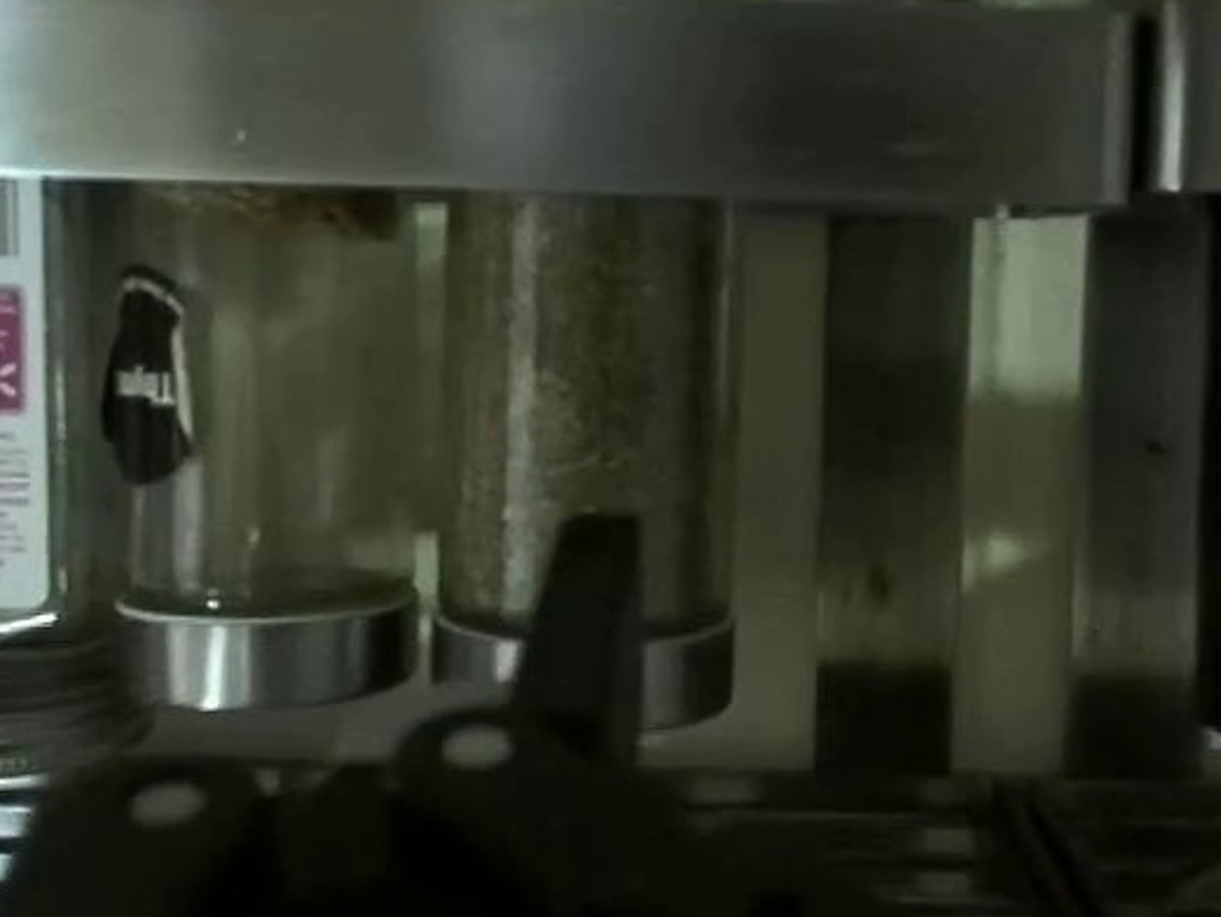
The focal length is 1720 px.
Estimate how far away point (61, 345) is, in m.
0.26
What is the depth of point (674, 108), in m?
0.22
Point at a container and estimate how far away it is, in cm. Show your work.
Location: (588, 277)
Endpoints: (449, 460), (725, 466)
Apparent size = sqrt((725 - 449)**2 + (466 - 460)**2) = 276 px
Actual size ~ 4.0 cm
Depth = focal length * actual size / apparent size = 1720 * 4.0 / 276 = 24.9 cm
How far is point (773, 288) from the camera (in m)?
0.31
